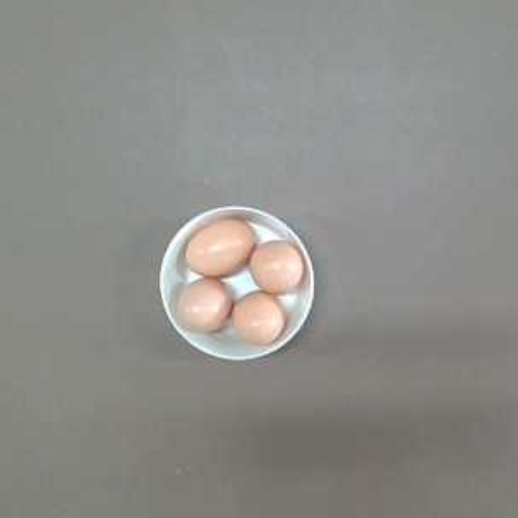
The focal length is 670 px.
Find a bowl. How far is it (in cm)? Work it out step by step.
Pixel: (222, 345)
Edges: (160, 283), (313, 283)
Size in pixels = 313 − 160 = 153 px
Actual size ≈ 12.0 cm
Distance = focal length × actual size ÷ size in pixels = 670 × 12.0 ÷ 153 = 52.5 cm
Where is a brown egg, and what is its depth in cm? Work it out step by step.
Pixel: (256, 313)
Edges: (240, 299), (278, 337)
Size in pixels = √((278 − 240)² + (337 − 299)²) = 54 px
Actual size ≈ 4.2 cm
Distance = focal length × actual size ÷ size in pixels = 670 × 4.2 ÷ 54 = 52.1 cm
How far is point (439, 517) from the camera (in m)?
0.594
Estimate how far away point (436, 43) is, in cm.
52.8
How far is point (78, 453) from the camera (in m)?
0.583
